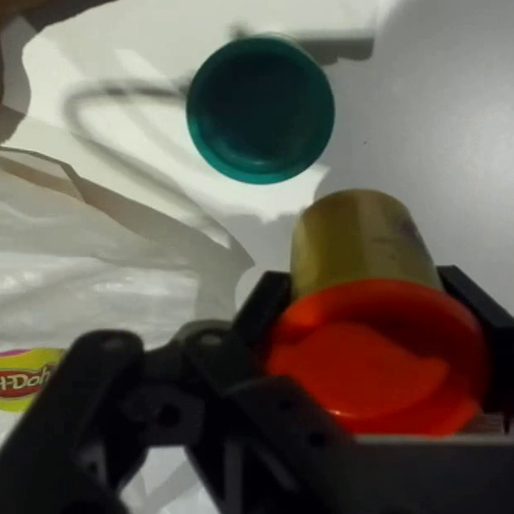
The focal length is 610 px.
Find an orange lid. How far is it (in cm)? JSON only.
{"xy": [375, 340], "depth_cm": 13.9}
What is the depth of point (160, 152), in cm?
27.5
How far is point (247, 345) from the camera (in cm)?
12.4
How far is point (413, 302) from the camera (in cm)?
13.7
